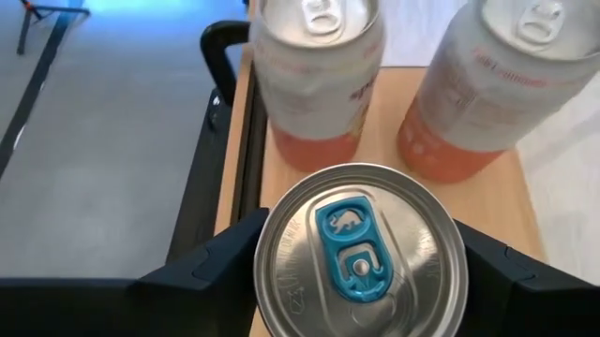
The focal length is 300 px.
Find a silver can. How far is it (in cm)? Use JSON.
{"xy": [317, 40], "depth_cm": 12.3}
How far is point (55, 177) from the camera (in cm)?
113.1
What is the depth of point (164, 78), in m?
1.309
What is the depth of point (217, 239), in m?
0.080
